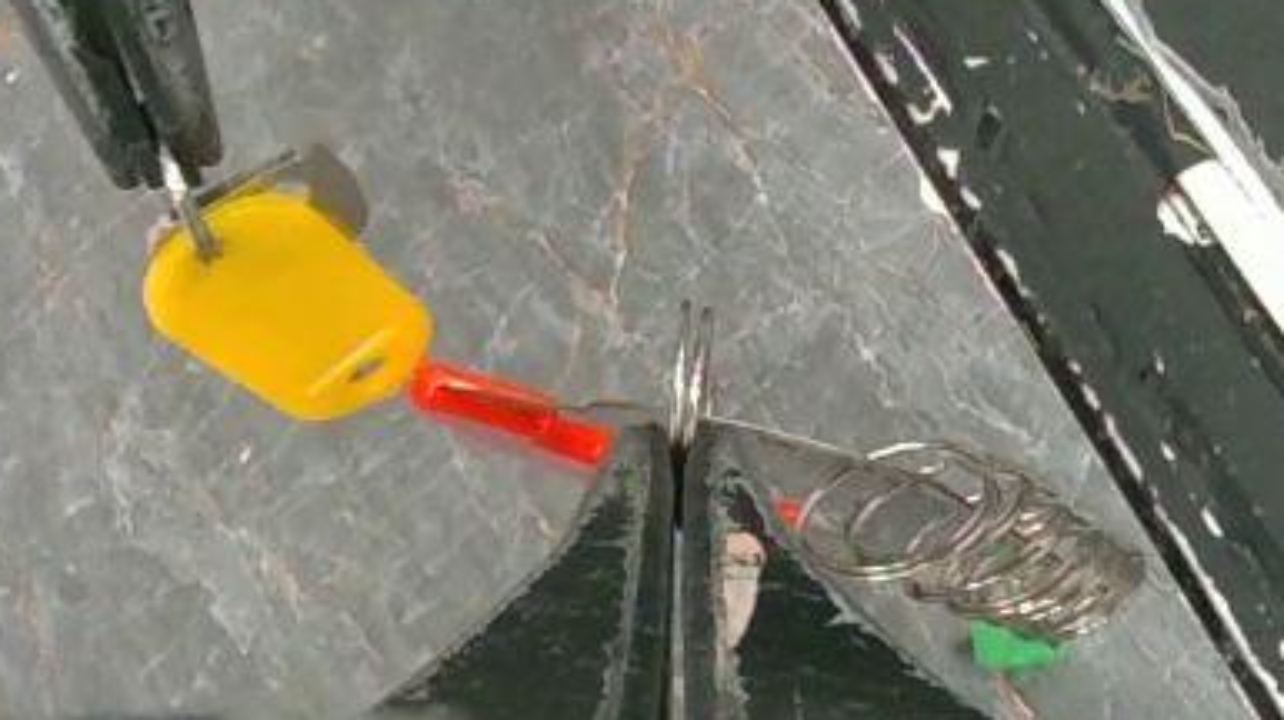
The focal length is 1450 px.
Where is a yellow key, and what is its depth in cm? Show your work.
Pixel: (278, 308)
Edge pixels: (235, 382), (338, 227)
Size in the image = √((338 - 235)² + (382 - 227)²) = 186 px
Actual size ≈ 2.0 cm
Depth = focal length × actual size / size in the image = 1450 × 2.0 / 186 = 15.6 cm
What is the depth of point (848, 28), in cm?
41.4
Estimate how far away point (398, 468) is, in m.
0.431
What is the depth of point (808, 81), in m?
0.412
